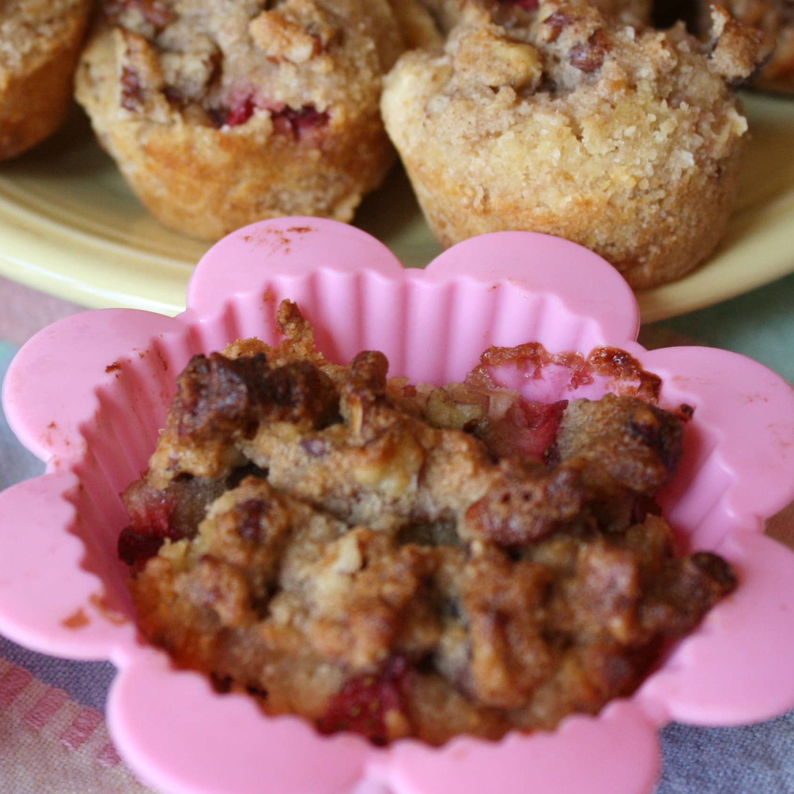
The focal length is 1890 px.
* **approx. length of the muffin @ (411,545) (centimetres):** 6.2
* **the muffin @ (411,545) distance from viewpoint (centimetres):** 19.2
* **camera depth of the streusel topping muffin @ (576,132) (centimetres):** 22.8
